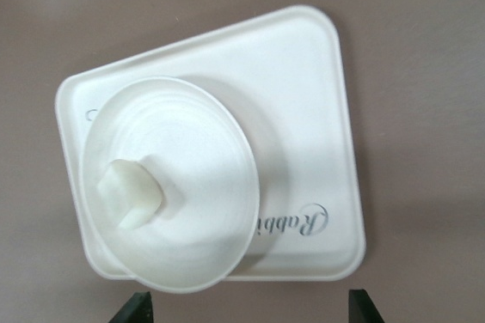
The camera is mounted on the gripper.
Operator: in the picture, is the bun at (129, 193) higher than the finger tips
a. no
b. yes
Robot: b
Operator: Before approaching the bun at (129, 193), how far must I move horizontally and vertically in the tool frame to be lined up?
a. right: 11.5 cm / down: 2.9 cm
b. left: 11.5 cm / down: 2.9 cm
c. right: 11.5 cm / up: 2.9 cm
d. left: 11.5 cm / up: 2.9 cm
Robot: d
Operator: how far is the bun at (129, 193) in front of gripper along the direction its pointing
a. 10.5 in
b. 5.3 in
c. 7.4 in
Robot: b
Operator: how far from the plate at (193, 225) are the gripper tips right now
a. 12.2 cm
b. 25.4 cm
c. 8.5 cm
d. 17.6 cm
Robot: d
